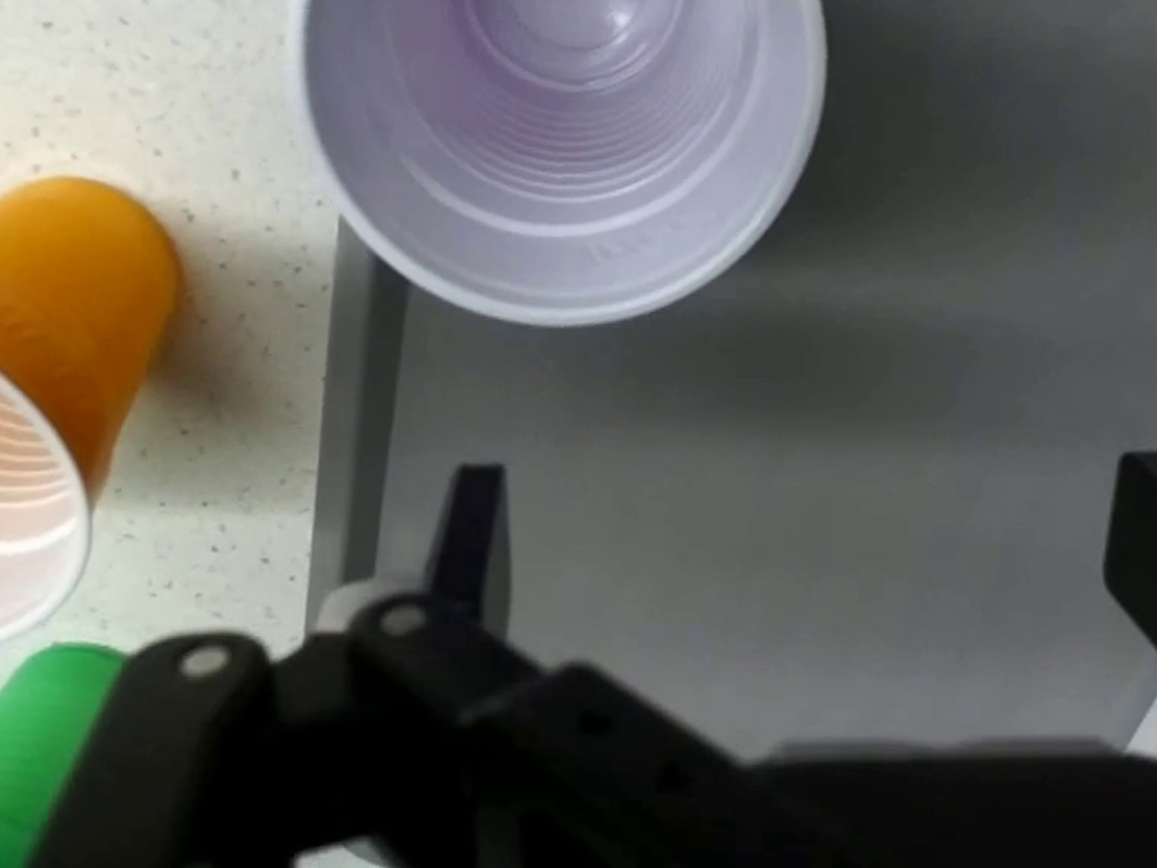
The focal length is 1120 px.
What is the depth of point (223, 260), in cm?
34.2
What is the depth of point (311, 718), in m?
0.109
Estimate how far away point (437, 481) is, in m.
0.378
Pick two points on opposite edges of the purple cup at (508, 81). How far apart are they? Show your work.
Actual size ≈ 9.0 cm
Edge pixels: (295, 81), (824, 81)
Apparent size = 824 - 295 = 529 px
